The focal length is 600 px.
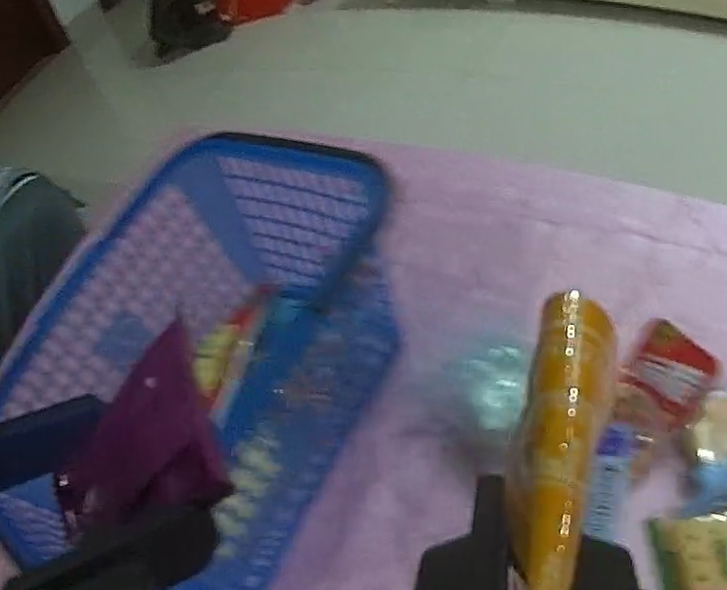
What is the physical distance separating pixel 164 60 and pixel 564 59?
132.5 centimetres

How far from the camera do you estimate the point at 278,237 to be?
393 mm

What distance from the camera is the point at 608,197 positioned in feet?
1.310

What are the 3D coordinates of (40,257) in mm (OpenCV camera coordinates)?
(-459, -58, 750)

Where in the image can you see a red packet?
(672, 369)

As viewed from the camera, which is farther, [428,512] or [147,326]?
[147,326]

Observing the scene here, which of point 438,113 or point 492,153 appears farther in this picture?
point 438,113

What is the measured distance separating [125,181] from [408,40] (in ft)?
2.622

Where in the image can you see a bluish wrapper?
[491,388]

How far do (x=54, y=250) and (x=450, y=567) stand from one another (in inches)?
32.59

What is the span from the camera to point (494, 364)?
31.2 cm

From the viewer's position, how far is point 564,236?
1.276 ft

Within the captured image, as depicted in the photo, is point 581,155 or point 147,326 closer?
point 147,326

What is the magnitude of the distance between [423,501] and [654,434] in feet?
0.427

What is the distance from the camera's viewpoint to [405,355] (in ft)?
1.220

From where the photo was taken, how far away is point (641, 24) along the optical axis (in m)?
1.239

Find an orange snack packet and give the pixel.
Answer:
(560,447)

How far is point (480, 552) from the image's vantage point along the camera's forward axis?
91 mm

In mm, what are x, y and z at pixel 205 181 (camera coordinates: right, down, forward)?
(-105, -73, 377)

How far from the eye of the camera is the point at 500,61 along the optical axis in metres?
1.281
